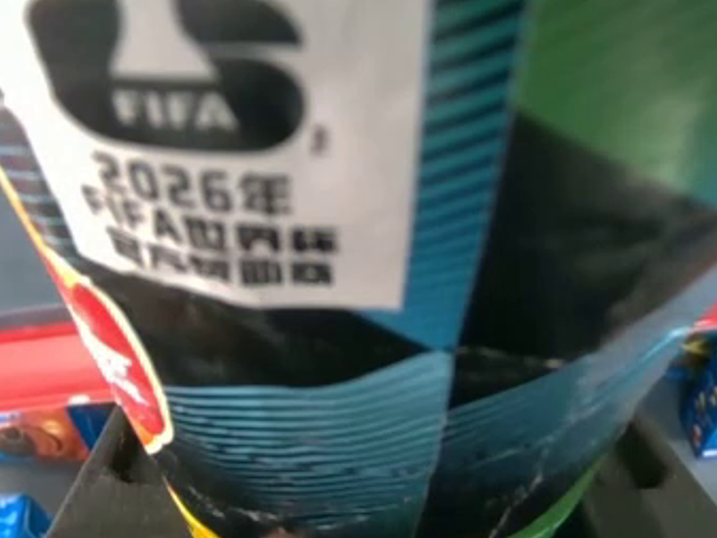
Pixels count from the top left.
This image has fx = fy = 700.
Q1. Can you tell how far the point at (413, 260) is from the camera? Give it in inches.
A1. 1.7 inches or so.

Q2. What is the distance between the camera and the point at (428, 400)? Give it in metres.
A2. About 0.052 metres from the camera.

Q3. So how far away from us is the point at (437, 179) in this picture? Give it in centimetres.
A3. That's 3.9 centimetres.

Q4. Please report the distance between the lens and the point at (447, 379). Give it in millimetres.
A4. It's 50 millimetres away.

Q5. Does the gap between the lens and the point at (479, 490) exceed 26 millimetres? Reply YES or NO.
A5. YES.

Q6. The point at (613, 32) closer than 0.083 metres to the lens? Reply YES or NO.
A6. YES.

